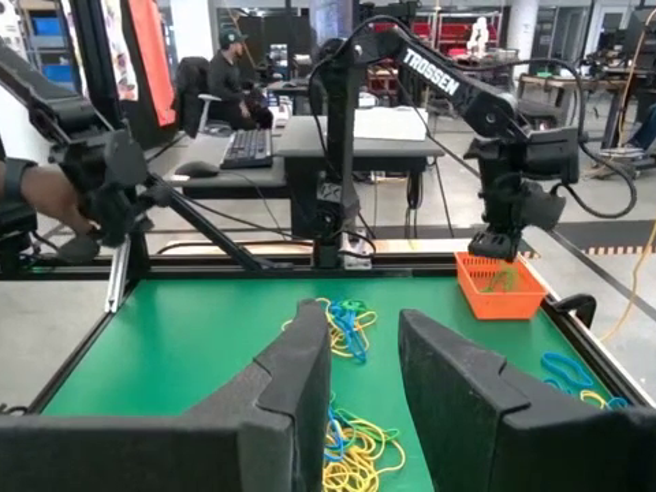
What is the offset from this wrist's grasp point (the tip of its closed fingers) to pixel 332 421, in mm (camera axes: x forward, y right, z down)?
(399, -5, 182)

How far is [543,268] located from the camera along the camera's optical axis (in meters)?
2.57

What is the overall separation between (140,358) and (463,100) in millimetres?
581

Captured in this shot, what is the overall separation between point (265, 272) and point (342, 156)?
254 mm

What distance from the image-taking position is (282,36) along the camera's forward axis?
390.9 centimetres

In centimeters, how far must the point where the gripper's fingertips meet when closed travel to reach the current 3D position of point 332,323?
57.7

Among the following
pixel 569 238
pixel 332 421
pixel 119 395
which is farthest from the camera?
pixel 569 238

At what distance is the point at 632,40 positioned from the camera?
354.7 cm

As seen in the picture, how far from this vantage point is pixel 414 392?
0.09 metres

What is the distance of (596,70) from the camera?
3709 mm

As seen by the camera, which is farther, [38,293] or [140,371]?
[38,293]

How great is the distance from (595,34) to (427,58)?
5.07 metres

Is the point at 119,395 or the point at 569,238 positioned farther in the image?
the point at 569,238

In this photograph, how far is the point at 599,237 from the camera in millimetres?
2954

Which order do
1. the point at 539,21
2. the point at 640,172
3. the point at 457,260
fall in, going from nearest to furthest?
the point at 457,260, the point at 640,172, the point at 539,21

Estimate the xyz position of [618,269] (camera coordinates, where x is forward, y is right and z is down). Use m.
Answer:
(2.540, 1.664, 0.138)

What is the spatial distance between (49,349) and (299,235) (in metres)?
1.62

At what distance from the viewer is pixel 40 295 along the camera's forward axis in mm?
2448

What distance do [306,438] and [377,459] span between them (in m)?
0.46

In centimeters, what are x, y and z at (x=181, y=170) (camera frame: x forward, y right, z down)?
(119.4, -39.5, -20.4)

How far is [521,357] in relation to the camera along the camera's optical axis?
0.63 metres

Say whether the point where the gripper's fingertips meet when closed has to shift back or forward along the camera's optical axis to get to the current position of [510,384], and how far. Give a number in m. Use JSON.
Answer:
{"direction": "back", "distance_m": 0.041}

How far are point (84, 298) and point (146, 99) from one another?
7.554ft

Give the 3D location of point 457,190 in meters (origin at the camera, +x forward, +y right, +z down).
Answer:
(3.720, 1.076, -0.460)

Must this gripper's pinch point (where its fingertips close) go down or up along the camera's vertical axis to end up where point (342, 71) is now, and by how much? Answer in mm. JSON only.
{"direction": "up", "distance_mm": 286}

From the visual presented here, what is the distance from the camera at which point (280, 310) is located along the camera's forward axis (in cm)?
73.5

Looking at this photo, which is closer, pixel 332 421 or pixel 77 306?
pixel 332 421
